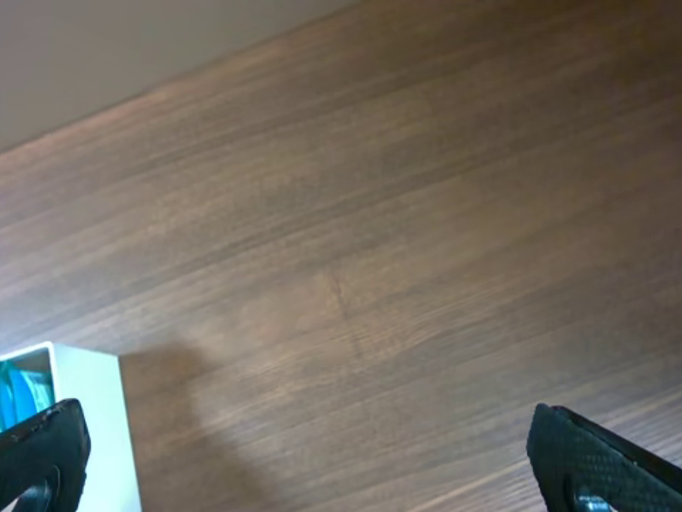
Q1. Give me the range from the camera to the spot at (566, 59).
A1. ~51.5 cm

Q2. Need depth of the spot at (574, 204) from the camera.
A2. ~45.9 cm

Q3. camera to the spot at (215, 398) distance pls
A3. ~41.7 cm

